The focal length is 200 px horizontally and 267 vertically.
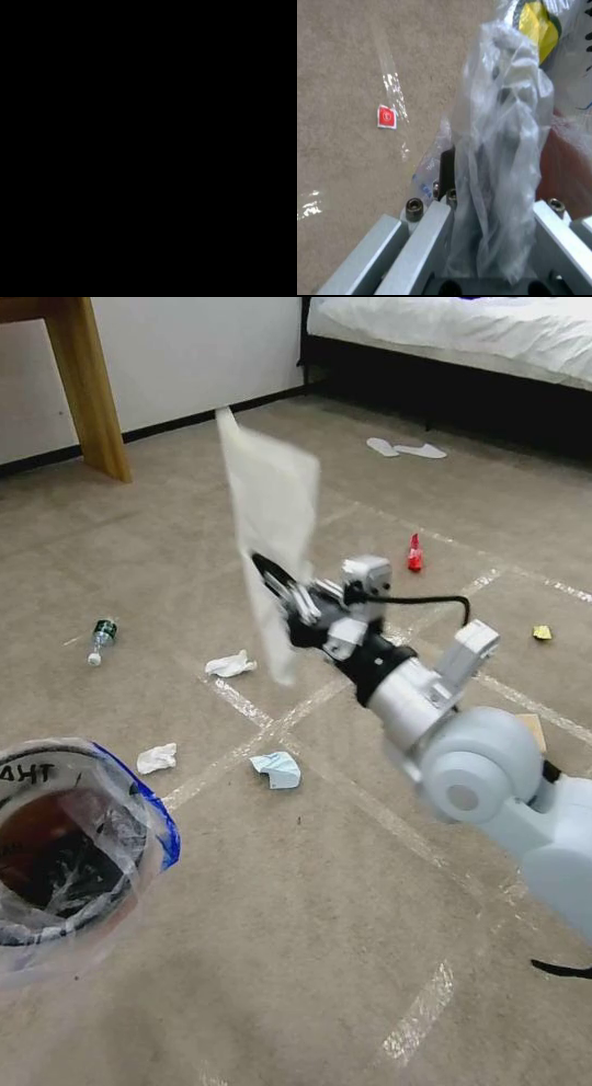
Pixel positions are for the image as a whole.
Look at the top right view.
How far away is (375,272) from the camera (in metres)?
0.07

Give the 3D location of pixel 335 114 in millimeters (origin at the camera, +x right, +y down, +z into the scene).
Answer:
(-267, -61, 502)

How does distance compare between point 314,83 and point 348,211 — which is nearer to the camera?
point 348,211

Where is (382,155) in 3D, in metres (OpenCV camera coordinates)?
(-0.149, 0.014, 0.499)

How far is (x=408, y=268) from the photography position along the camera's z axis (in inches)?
2.58

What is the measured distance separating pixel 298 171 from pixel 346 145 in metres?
0.10

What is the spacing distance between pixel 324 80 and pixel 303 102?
0.07 meters

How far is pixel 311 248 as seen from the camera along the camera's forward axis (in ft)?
1.30

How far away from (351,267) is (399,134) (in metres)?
0.47

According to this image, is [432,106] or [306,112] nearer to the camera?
[306,112]

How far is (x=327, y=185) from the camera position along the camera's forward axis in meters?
0.44

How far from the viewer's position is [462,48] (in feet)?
2.33

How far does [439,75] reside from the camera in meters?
0.64

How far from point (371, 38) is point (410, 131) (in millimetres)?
261

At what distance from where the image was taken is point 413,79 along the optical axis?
0.60 metres

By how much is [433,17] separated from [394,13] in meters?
0.14

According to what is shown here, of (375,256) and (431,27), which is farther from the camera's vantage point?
(431,27)

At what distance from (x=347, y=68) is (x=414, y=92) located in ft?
0.61

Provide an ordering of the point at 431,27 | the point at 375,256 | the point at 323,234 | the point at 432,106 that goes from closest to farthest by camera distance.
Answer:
the point at 375,256
the point at 323,234
the point at 432,106
the point at 431,27

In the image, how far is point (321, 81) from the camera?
523 mm

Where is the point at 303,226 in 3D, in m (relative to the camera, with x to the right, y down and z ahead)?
(-0.278, 0.117, 0.406)

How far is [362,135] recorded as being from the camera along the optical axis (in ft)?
1.65

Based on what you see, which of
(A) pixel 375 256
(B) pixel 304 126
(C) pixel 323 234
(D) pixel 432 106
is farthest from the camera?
(D) pixel 432 106
